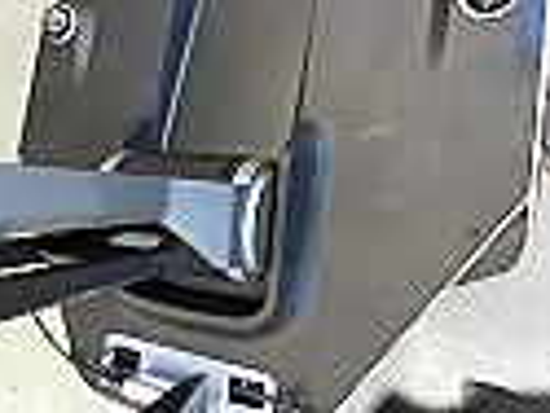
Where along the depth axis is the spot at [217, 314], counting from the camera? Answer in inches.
Approx. 16.1 inches.
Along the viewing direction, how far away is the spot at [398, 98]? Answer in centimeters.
Approx. 39.3 centimeters.
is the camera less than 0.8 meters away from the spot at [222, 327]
Yes.
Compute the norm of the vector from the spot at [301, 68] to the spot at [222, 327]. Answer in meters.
Approx. 0.304 meters.
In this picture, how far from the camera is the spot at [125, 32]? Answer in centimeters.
Approx. 52.5 centimeters.
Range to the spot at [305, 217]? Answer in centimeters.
Approx. 39.9 centimeters.
